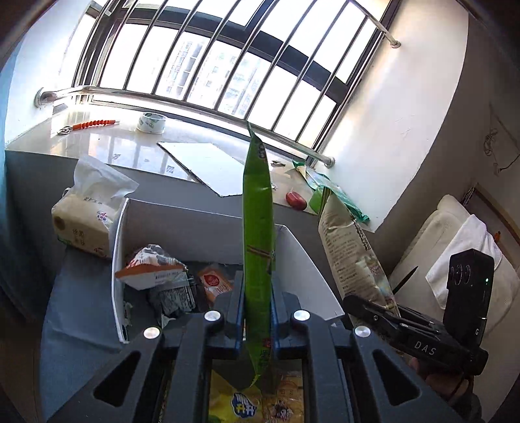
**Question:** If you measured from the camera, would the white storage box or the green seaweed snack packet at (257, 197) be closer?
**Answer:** the green seaweed snack packet

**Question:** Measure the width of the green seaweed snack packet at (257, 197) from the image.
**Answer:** about 0.5 inches

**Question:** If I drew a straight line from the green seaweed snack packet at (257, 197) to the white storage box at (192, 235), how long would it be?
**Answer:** about 9.7 inches

